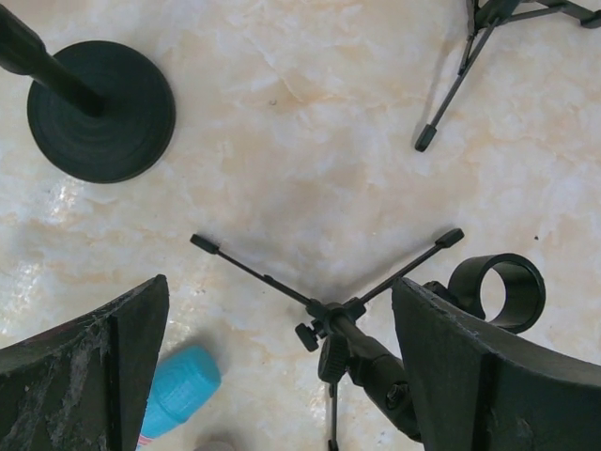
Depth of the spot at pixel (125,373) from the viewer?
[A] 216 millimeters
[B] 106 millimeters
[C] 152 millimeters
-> [B]
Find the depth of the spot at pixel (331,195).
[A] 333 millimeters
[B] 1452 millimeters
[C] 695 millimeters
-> [A]
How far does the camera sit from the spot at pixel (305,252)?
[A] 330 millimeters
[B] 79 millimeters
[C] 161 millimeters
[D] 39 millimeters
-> [A]
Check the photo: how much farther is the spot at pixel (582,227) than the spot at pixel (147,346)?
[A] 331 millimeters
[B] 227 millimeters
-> [B]
